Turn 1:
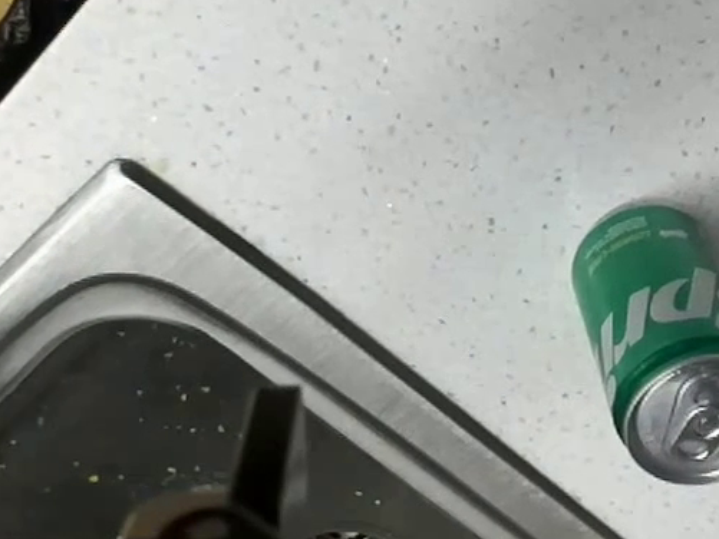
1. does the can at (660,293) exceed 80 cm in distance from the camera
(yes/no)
no
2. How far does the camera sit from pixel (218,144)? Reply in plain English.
The distance between the lens and pixel (218,144) is 40.5 cm.
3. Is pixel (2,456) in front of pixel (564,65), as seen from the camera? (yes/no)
no
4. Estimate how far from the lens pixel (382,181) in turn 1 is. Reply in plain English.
The distance between the camera and pixel (382,181) in turn 1 comes out to 41.0 cm.
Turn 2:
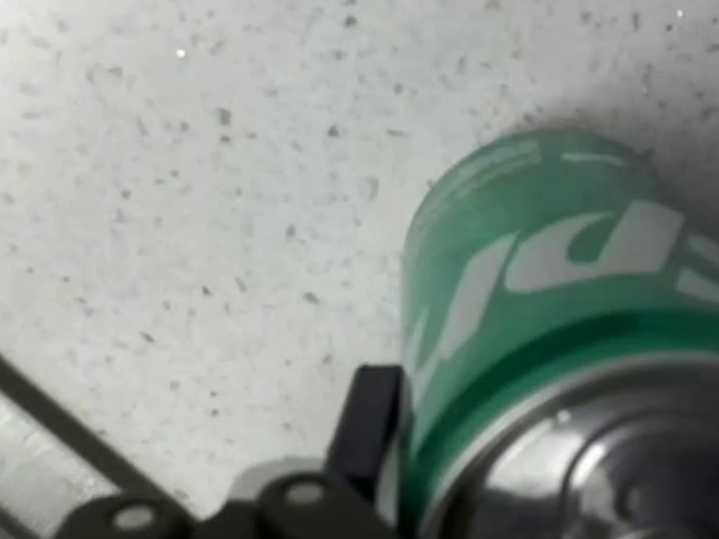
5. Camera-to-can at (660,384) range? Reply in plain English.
The can at (660,384) appears at a camera distance of 11.9 cm.
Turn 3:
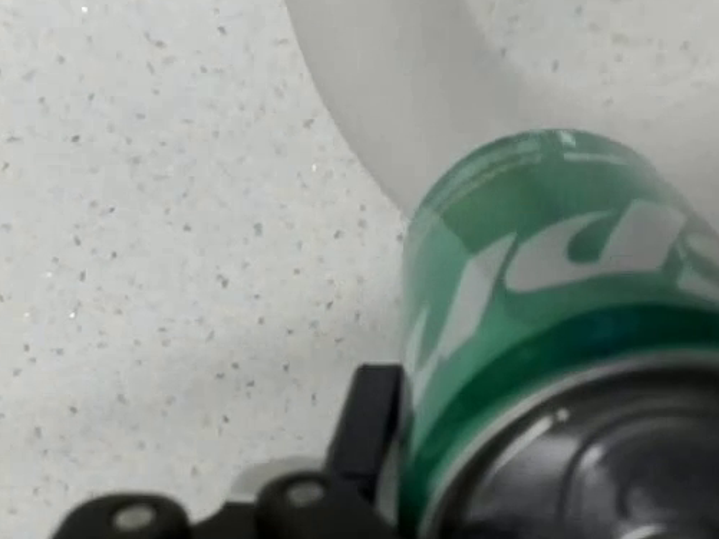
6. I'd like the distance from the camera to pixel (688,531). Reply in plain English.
Seen from the camera, pixel (688,531) lies at a depth of 12.2 cm.
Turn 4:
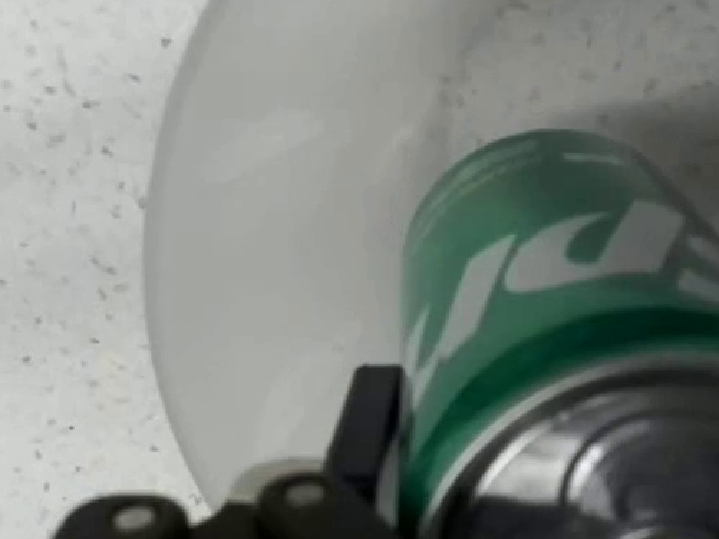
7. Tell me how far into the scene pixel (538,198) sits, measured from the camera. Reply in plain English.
Pixel (538,198) has a depth from the camera of 16.4 cm.
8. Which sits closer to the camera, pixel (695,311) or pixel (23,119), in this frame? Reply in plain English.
In the comparison between pixel (695,311) and pixel (23,119), the closer to the camera is pixel (695,311).
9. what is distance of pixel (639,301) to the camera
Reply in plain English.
Pixel (639,301) lies at roughly 12.2 cm from the camera.
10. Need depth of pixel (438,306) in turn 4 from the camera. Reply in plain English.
Relative to the camera, pixel (438,306) in turn 4 sits at a depth of 15.2 cm.
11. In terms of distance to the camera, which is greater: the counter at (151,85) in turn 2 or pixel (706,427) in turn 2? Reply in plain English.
Looking at the counter at (151,85) in turn 2 and pixel (706,427) in turn 2, the one further back is the counter at (151,85) in turn 2.
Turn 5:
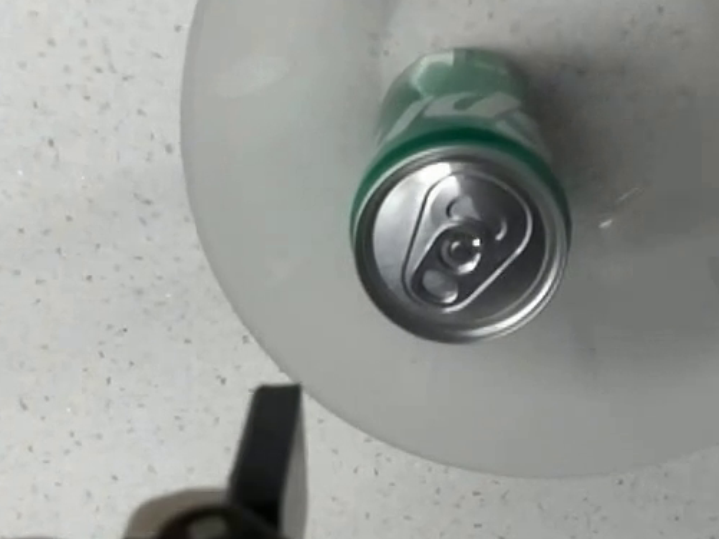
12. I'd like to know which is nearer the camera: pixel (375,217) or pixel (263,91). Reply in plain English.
Of pixel (375,217) and pixel (263,91), the lower depth value goes to pixel (375,217).
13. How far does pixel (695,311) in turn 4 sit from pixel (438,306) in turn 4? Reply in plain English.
The 3D distance between pixel (438,306) in turn 4 and pixel (695,311) in turn 4 comes to 4.2 cm.
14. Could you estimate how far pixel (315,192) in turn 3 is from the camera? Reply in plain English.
The distance from the camera to pixel (315,192) in turn 3 is 33.6 cm.
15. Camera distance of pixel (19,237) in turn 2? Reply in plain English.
Pixel (19,237) in turn 2 lies at roughly 22.2 cm from the camera.
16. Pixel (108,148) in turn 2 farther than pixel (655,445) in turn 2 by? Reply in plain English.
The extra depth of pixel (108,148) in turn 2 over pixel (655,445) in turn 2 is 9.4 cm.
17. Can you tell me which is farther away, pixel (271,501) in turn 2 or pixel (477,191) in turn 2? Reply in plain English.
Of pixel (271,501) in turn 2 and pixel (477,191) in turn 2, the one sitting further away is pixel (477,191) in turn 2.
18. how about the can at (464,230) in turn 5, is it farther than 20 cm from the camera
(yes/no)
yes
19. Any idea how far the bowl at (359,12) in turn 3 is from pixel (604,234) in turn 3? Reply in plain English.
A straight line from the bowl at (359,12) in turn 3 to pixel (604,234) in turn 3 would be 18.6 cm long.
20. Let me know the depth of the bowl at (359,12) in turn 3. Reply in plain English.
Judging by eye, the bowl at (359,12) in turn 3 is 31.6 cm from the camera.
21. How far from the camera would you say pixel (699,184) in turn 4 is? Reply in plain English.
Pixel (699,184) in turn 4 has a depth from the camera of 24.9 cm.
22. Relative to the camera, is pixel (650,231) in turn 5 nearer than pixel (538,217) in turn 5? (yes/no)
no
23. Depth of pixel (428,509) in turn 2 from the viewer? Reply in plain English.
The camera is separated from pixel (428,509) in turn 2 by 12.4 cm.
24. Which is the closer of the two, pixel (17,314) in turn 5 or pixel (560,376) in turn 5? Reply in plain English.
Weighing pixel (17,314) in turn 5 against pixel (560,376) in turn 5 for camera distance, the nearer is pixel (560,376) in turn 5.
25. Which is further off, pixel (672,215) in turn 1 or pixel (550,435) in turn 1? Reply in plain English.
Of the two, pixel (672,215) in turn 1 and pixel (550,435) in turn 1, the farther is pixel (550,435) in turn 1.
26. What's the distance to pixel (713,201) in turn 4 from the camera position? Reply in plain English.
In camera coordinates, pixel (713,201) in turn 4 has a depth of 25.0 cm.
